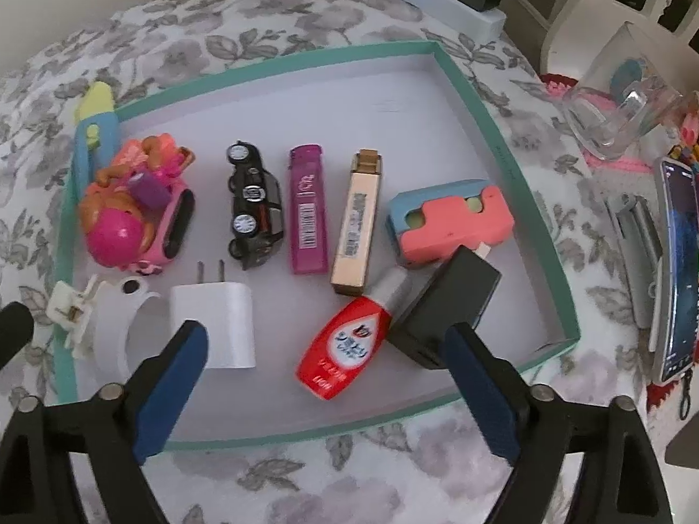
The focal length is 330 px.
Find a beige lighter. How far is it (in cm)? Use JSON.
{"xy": [358, 225], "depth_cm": 16.7}
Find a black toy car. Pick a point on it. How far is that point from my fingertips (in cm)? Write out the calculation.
Where the fingertips would meet: pixel (325, 323), depth ~ 12.9 cm
Black toy car: pixel (252, 212), depth ~ 16.3 cm
Forward = object depth - fingertip depth = 16.3 - 12.9 = 3.4 cm
Right of the fingertips ~ -3.6 cm
Down from the fingertips ~ -4.6 cm
Straight-line distance = sqrt(forward**2 + right**2 + down**2) = sqrt(3.4**2 + (-3.6)**2 + (-4.6)**2) = 6.8 cm
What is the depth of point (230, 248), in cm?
18.2
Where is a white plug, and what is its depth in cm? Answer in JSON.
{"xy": [216, 326], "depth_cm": 14.5}
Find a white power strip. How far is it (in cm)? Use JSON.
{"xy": [451, 0], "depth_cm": 24.9}
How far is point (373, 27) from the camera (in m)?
0.271
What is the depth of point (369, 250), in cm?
16.3
